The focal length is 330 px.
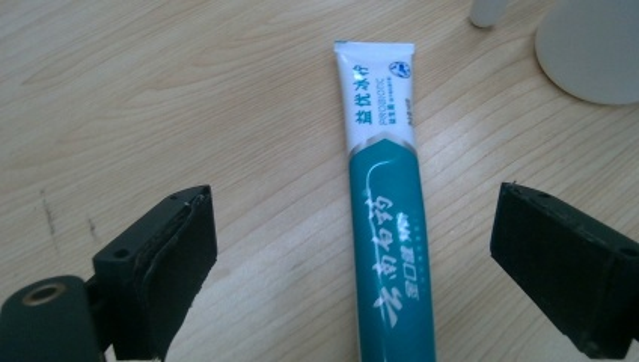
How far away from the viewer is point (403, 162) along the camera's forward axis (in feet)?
0.507

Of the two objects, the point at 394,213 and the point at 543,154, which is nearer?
the point at 394,213

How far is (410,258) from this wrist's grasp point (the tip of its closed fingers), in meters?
0.046

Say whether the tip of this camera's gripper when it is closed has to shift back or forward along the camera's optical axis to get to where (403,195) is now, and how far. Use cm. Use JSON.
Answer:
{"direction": "forward", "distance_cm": 3.6}

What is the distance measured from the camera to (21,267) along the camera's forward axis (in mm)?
175

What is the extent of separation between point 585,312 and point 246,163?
154 mm

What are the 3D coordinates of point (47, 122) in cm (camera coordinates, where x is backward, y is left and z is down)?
(-20.2, 17.0, -3.6)

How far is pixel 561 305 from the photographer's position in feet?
0.245

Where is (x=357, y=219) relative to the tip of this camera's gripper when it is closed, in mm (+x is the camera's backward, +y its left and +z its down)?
(-34, -8, 10)

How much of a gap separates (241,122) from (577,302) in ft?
0.550

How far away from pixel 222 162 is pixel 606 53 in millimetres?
205

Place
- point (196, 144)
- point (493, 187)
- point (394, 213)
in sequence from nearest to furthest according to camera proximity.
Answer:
point (394, 213) < point (493, 187) < point (196, 144)

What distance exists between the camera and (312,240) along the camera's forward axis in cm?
16.6

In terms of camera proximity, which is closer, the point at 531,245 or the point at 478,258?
the point at 531,245

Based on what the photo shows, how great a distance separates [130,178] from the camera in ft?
0.608

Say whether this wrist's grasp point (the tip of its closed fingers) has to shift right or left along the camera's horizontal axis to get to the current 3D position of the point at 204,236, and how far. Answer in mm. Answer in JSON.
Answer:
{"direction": "left", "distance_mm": 40}

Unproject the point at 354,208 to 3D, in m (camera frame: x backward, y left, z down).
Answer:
(-0.150, -0.016, 0.013)

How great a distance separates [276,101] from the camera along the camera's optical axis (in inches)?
7.57

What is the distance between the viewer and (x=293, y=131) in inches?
7.30

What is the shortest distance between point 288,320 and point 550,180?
0.148 m

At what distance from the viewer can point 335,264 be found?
162 mm

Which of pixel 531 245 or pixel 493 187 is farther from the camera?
pixel 493 187

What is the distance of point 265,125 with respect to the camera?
188 mm

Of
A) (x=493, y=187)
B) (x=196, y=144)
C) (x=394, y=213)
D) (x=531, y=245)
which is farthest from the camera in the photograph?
(x=196, y=144)

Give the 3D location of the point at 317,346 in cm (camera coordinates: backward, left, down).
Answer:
(-15.1, 0.1, 7.6)

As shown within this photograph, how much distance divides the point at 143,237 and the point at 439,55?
0.612 ft

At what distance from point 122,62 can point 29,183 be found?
0.091m
